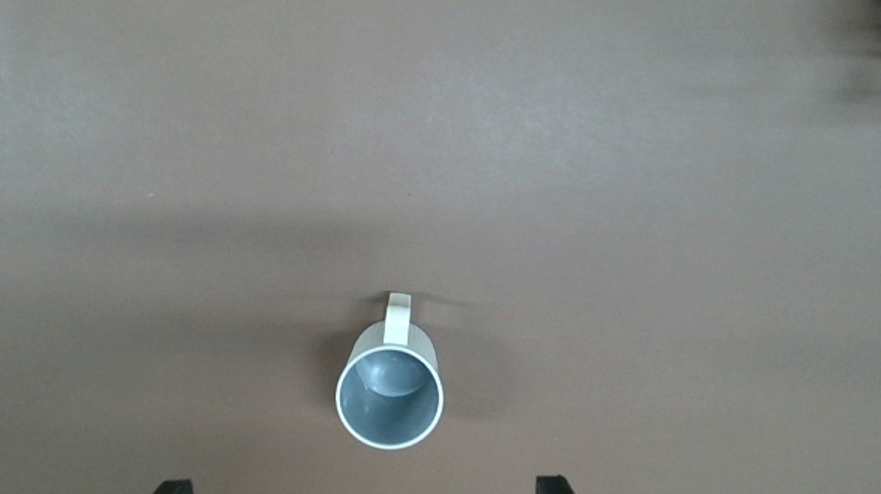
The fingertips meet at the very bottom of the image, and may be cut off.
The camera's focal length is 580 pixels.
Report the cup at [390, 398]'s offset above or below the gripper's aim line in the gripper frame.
down by 9.5 centimetres
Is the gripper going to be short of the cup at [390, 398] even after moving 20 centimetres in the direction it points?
yes
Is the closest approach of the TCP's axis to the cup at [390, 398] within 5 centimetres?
no
